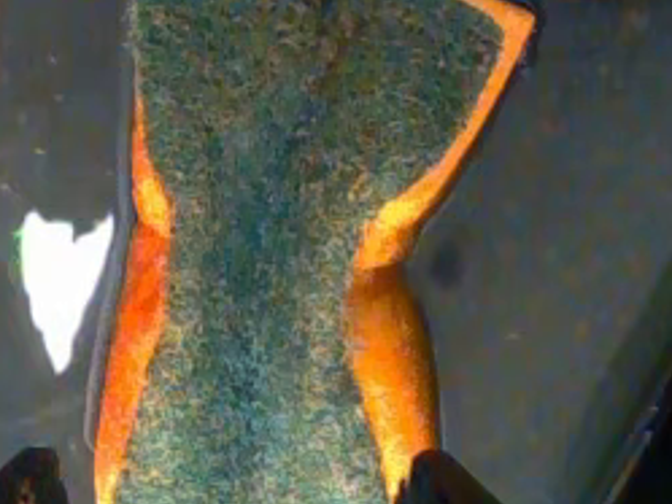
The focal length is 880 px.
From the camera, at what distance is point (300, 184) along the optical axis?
115mm

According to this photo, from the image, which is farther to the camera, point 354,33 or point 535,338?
point 535,338

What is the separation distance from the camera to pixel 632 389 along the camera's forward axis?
15.6 cm

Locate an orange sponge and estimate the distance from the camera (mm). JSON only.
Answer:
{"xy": [279, 227], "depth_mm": 117}

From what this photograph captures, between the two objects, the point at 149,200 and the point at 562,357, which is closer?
the point at 149,200

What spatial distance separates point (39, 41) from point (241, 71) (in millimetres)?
46

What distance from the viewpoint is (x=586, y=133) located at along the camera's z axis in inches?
5.58

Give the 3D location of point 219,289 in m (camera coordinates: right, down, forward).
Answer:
(-0.016, 0.005, 0.120)

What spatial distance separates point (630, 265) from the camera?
0.149 metres

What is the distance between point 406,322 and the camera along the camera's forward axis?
5.15 inches

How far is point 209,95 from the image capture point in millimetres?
111

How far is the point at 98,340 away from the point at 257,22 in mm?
72

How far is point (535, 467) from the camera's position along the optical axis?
162mm

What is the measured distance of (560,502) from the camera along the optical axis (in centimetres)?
16.4

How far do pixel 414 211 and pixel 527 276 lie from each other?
0.039m

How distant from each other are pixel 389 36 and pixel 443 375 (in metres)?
0.068

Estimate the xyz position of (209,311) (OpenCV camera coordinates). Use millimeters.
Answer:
(-18, 8, 121)
